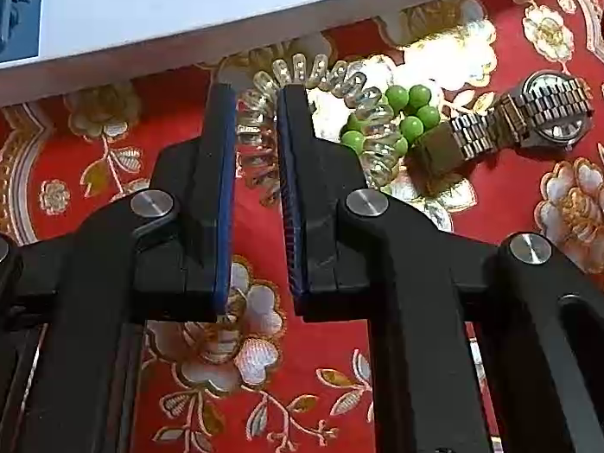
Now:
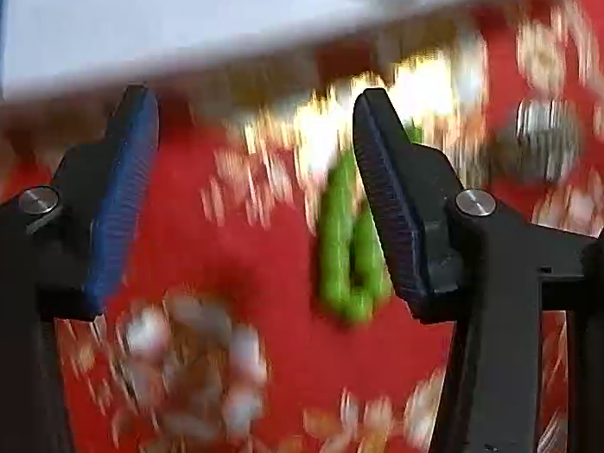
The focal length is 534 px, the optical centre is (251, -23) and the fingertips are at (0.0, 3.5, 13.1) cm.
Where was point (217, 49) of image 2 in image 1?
[236, 27]
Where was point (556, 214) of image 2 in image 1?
[565, 184]
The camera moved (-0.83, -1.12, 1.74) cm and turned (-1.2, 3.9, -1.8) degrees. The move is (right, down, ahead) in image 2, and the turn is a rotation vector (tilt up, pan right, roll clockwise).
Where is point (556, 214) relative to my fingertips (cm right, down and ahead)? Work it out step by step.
Match in image 1: (565, 184)
Lens distortion: too large to triangulate
Depth by eye ≈ 17.1 cm
Right of the camera ≈ 12.1 cm
Down from the camera ≈ 9.4 cm
From the fingertips = (right, down, depth) - fingertips = (12.1, 9.4, 17.1) - (0.0, 3.5, 13.1) = (12.1, 5.9, 4.0) cm
Is that point where the fingertips would close? no
